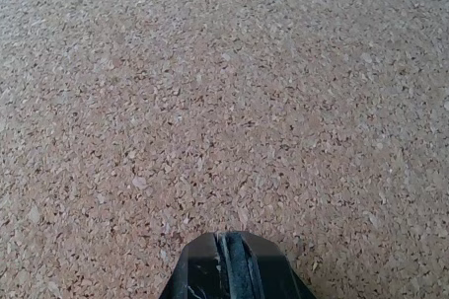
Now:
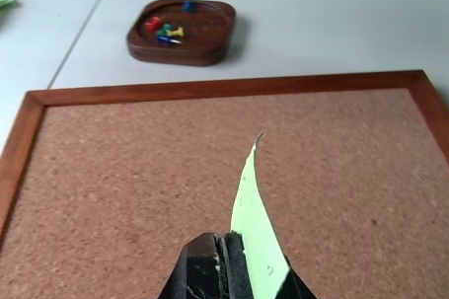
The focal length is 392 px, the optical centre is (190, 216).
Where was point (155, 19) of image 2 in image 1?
out of view
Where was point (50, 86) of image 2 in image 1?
out of view
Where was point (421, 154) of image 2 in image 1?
out of view
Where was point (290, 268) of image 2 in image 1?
on the gripper
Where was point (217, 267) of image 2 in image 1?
on the gripper
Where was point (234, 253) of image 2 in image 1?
on the gripper
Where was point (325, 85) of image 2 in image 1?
out of view
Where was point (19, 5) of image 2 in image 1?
out of view
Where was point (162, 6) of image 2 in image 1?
out of view
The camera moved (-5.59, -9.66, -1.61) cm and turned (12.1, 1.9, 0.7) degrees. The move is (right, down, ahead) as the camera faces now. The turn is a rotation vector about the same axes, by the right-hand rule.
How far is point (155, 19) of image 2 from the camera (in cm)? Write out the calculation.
In image 1: out of view, so can't triangulate
Depth by eye ≈ 34.5 cm
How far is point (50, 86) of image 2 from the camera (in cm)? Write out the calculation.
In image 1: out of view, so can't triangulate
Depth by eye ≈ 31.9 cm
